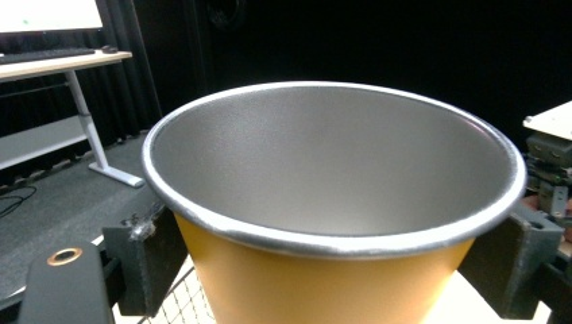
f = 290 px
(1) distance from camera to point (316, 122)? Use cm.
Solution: 9.4
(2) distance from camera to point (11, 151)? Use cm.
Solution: 150.1
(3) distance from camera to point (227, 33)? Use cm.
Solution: 143.5
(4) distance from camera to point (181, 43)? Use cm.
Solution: 140.2
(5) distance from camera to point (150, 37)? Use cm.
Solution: 132.0
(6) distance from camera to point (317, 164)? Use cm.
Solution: 10.3
